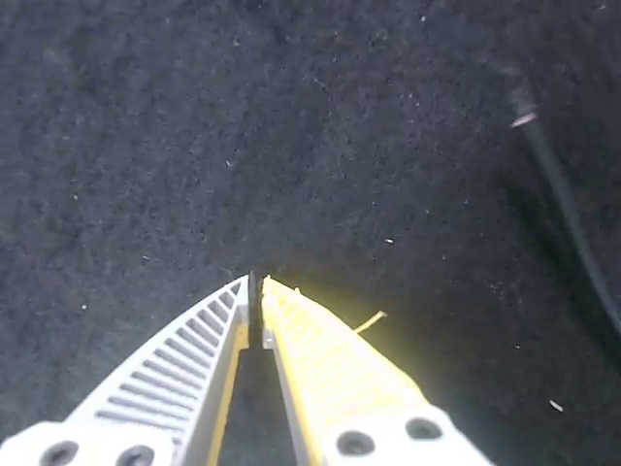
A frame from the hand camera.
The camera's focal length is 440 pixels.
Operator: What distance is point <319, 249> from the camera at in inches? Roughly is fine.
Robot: 5
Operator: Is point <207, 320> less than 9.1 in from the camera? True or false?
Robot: true
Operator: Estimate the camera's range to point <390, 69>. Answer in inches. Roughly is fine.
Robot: 5
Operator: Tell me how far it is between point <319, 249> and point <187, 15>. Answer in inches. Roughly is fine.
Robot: 3
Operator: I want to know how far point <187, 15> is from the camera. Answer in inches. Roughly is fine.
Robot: 5
